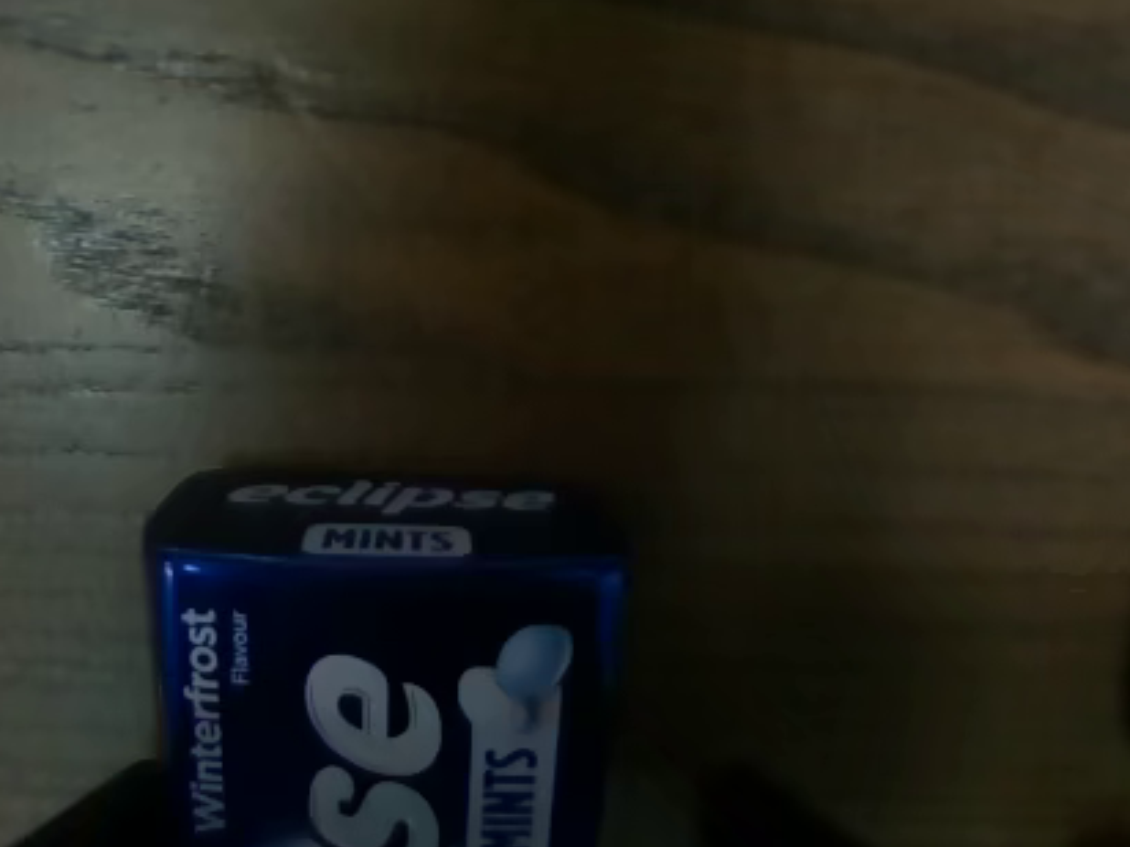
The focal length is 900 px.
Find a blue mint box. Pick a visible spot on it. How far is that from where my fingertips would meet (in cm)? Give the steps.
Where the fingertips would meet: pixel (461, 761), depth ≈ 9.9 cm
Blue mint box: pixel (388, 609), depth ≈ 7.1 cm
Forward = object depth - fingertip depth = 7.1 - 9.9 = -2.8 cm
Right of the fingertips ≈ -0.6 cm
Down from the fingertips ≈ -2.1 cm
Distance = sqrt(forward^2 + right^2 + down^2) = sqrt((-2.8)^2 + (-0.6)^2 + (-2.1)^2) = 3.6 cm
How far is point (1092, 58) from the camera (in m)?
0.082
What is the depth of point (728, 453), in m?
0.091
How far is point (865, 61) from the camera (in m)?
0.081
